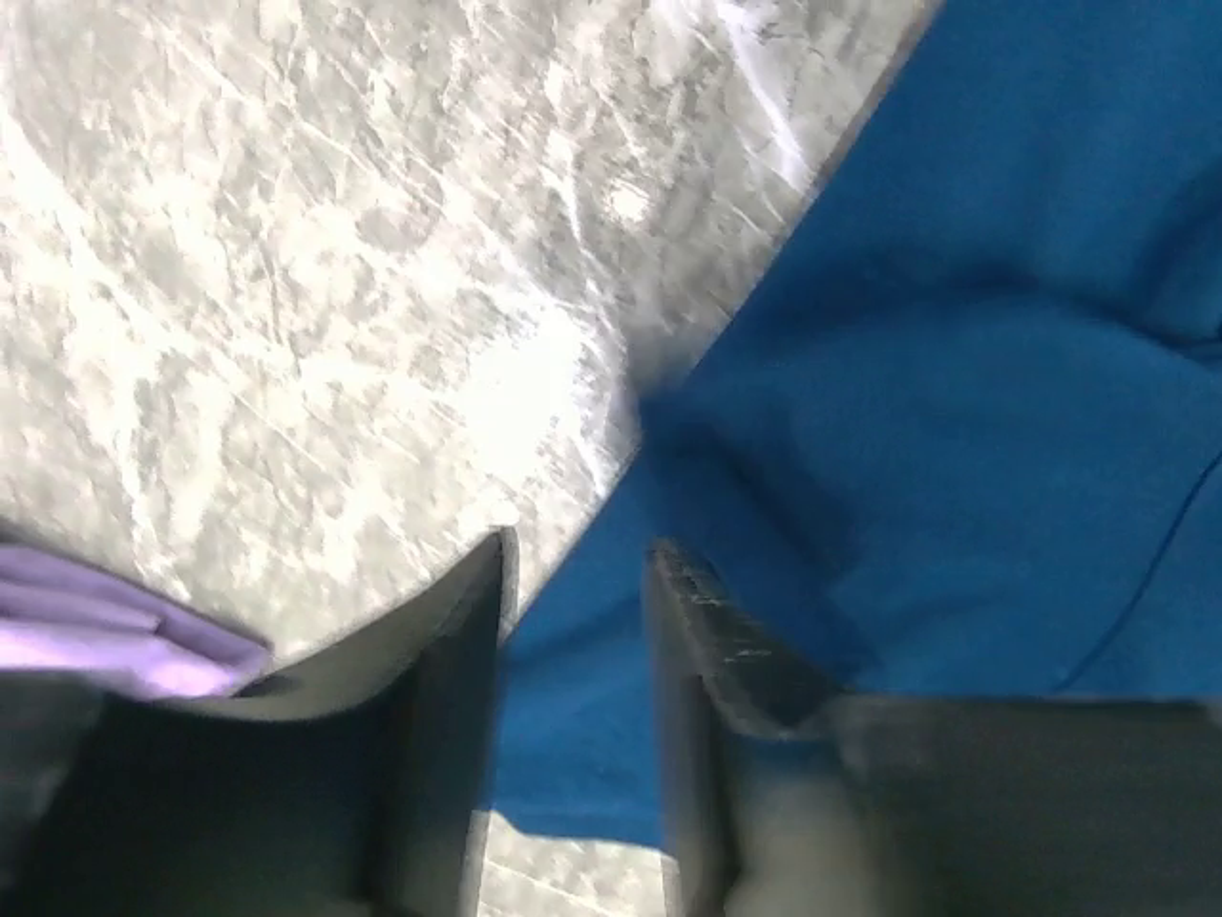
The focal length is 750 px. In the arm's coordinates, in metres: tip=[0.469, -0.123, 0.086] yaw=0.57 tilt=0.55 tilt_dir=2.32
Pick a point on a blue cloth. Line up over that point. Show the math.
Blue cloth: at (940, 453)
Spot straight below the gripper: (617, 441)
Error right in the image: about 0.088 m
Error up in the image: about 0.002 m
Image right, in the arm's axes = (cos(yaw), sin(yaw)) = (cos(0.57), sin(0.57)) = (0.842, 0.540)
Image up, in the arm's axes = (-sin(yaw), cos(yaw)) = (-0.540, 0.842)
Move = error right * image right + error up * image up = 0.088 * (0.842, 0.540) + 0.002 * (-0.540, 0.842) = (0.073, 0.049) m
New position = tip + move = (0.469, -0.123) + (0.073, 0.049) = (0.542, -0.074) m
Distance to move = sqrt(0.073^2 + 0.049^2) = 0.088 m
Lined up to begin with (within 0.02 m)? 0.088 >= 0.02, so no
